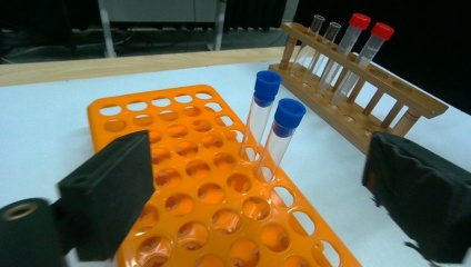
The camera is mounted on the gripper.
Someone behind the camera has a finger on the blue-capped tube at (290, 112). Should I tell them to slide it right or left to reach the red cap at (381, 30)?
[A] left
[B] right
B
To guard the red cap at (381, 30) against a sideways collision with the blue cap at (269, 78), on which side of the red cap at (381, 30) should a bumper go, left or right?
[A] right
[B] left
B
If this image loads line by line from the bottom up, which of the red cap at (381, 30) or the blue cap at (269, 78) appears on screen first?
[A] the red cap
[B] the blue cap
B
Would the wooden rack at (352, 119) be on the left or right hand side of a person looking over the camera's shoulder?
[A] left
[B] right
B
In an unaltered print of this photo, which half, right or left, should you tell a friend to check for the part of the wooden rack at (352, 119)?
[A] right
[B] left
A
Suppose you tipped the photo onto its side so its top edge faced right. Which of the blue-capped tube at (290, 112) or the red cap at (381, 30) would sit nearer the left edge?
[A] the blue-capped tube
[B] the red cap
A
